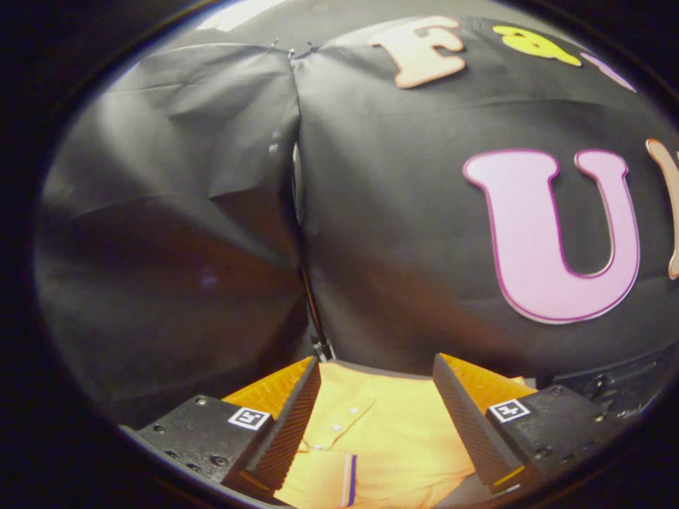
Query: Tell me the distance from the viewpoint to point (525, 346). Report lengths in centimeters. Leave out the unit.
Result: 20.4
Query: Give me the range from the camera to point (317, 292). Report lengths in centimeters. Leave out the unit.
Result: 37.6
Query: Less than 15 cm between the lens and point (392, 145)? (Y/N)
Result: N.
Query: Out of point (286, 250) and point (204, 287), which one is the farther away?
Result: point (286, 250)
